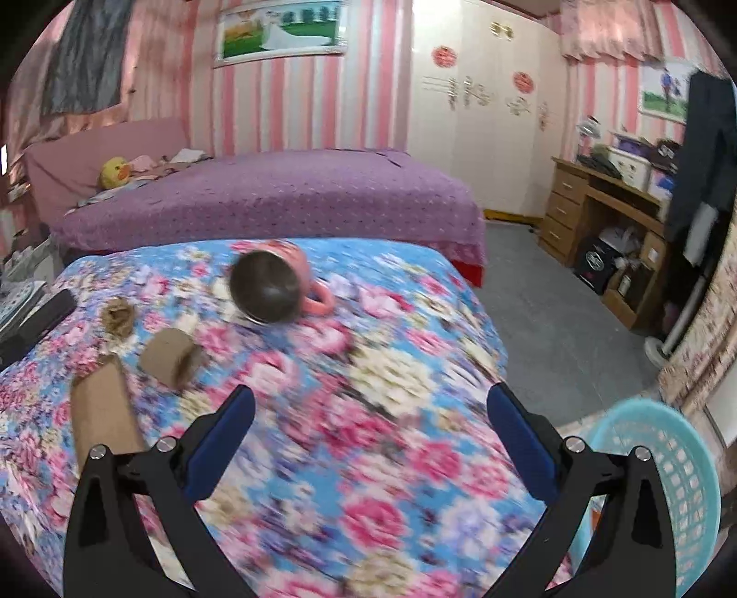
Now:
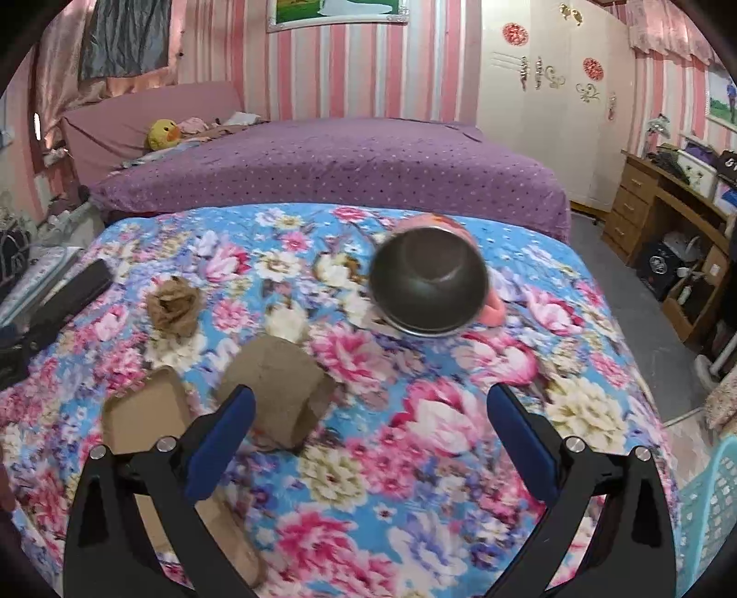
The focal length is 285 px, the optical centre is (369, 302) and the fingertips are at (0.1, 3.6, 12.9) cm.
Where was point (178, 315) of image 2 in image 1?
[120, 321]
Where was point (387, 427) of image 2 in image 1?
[231, 379]
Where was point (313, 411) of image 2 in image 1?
[188, 370]
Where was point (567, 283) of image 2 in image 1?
[407, 278]
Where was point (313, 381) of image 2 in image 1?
[185, 348]
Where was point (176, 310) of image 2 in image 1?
[119, 317]
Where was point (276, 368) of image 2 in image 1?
[164, 343]
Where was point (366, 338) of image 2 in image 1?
[230, 328]
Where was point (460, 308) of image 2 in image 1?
[282, 304]
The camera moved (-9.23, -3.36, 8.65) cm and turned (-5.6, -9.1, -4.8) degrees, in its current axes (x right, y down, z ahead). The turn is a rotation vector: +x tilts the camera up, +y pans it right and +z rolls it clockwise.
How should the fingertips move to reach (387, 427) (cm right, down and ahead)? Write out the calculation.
In image 1: (231, 379)
Lens distortion: too large to triangulate
Depth by eye: about 14.1 cm
Right of the camera: about 1.0 cm
Down from the camera: about 6.7 cm
Offset = (right, down, depth) - fingertips = (1.0, 6.7, 14.1) - (0.1, 3.6, 12.9) = (0.9, 3.1, 1.2) cm
If I closed now, would that point be between the fingertips? no
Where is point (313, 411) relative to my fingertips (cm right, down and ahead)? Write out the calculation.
In image 1: (188, 370)
Lens distortion: significant, but it mostly cancels in the depth
With the camera's turn undone = (188, 370) rotated by (5.6, 9.1, 4.8) degrees = (245, 325)
Shift in y = 325 - 411 = -86 px
Pixels from centre = 325 - 302 = 23 px
Depth = (focal length * move down - pixels from centre * move ahead) / shift = (285 * (-3.36) - 23 * 8.65) / (-86) = (-957.6 - 198.95) / (-86) = -1156.55 / (-86) = 13.4 cm
Right of the camera: about -2.8 cm
Down from the camera: about 5.6 cm
Offset = (right, down, depth) - fingertips = (-2.8, 5.6, 13.4) - (0.1, 3.6, 12.9) = (-2.9, 2.0, 0.5) cm
If I closed now, would that point be between the fingertips? no
